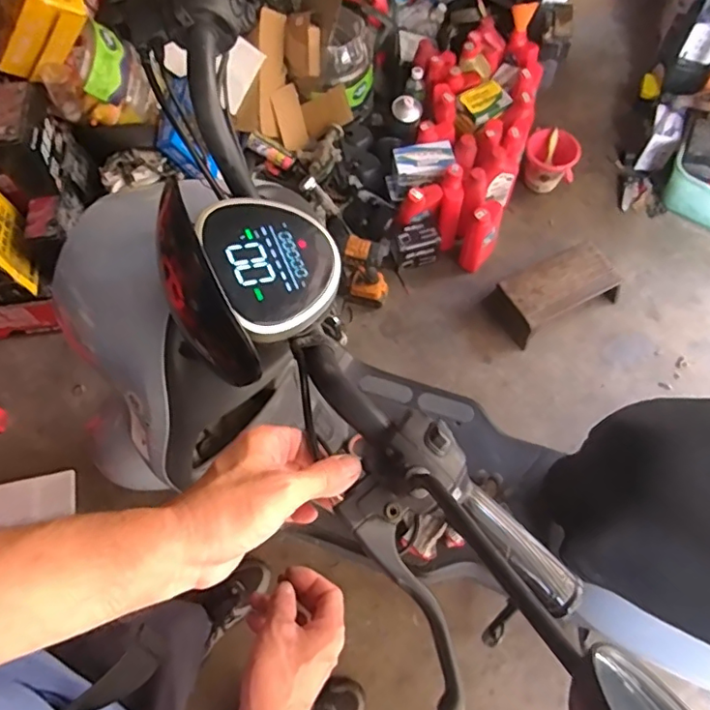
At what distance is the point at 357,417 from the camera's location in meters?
0.40

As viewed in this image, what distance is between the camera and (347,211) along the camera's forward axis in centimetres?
165.9

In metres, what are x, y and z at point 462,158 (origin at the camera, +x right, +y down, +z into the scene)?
(0.309, -0.565, 1.590)

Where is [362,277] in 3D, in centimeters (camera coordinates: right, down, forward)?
(2.1, -22.6, 160.6)

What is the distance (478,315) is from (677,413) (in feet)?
3.04

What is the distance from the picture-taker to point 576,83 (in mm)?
1978

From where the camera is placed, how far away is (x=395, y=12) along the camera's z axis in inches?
78.97

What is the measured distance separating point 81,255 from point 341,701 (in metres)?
1.06

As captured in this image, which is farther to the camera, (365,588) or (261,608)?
(365,588)

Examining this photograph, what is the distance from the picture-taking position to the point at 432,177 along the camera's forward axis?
1580 mm

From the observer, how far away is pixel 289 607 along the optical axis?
442 millimetres

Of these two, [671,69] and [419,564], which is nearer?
[419,564]

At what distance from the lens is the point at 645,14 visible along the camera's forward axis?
219.2 centimetres

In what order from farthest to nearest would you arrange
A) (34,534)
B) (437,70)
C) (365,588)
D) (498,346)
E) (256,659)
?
1. (437,70)
2. (498,346)
3. (365,588)
4. (256,659)
5. (34,534)

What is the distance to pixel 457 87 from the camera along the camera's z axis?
1.73 m

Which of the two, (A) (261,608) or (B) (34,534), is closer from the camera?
(B) (34,534)

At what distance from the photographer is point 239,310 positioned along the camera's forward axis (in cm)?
41.9

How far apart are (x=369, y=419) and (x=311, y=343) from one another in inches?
4.97

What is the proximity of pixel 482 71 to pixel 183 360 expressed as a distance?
5.494 feet

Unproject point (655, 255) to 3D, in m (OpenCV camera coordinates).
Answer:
(0.930, -0.307, 1.715)

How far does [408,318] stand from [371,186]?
422mm

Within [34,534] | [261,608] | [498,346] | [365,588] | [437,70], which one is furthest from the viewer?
[437,70]

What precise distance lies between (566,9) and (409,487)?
6.807 ft
